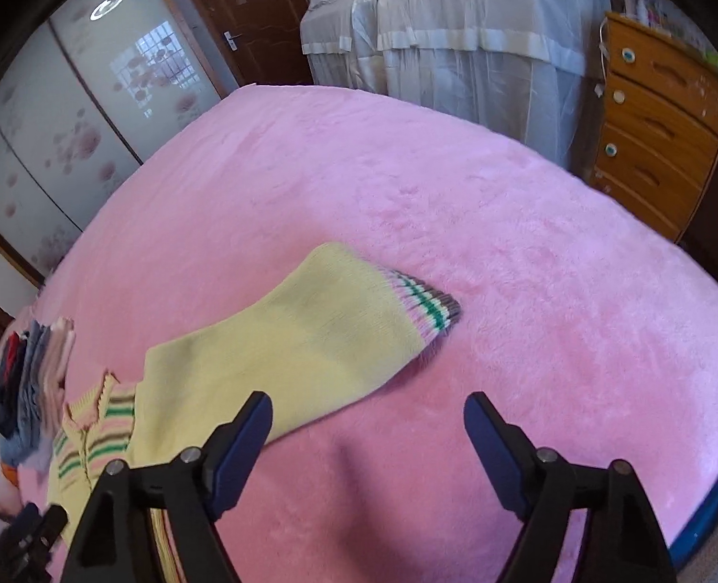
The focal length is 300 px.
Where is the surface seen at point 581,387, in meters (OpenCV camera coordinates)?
(0.112, 0.046, 0.110)

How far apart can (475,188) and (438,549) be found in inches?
9.77

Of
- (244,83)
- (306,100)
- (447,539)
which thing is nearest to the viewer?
(447,539)

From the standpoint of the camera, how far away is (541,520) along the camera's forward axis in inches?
1.58

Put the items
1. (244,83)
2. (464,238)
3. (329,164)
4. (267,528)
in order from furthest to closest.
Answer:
1. (244,83)
2. (329,164)
3. (464,238)
4. (267,528)

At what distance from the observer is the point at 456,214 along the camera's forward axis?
20.5cm

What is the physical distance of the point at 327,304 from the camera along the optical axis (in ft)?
0.551

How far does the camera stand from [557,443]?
10.1 centimetres

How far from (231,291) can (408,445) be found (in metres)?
0.186

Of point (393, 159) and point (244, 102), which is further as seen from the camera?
point (244, 102)

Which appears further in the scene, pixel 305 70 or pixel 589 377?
pixel 305 70

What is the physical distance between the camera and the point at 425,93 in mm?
808

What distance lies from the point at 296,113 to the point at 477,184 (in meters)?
0.380

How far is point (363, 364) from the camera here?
0.156 metres

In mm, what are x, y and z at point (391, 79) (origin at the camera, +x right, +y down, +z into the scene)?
(108, -780, 856)

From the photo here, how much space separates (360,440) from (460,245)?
5.47 inches

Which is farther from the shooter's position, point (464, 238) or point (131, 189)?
point (131, 189)

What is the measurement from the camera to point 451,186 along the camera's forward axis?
22.5 cm

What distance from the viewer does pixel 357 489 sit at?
127mm

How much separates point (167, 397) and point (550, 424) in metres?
0.252

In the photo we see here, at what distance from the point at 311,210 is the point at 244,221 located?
83 millimetres

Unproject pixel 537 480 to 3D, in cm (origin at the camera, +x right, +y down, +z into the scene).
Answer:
(4.9, 5.1, 5.6)

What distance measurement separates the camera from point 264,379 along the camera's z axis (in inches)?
6.91
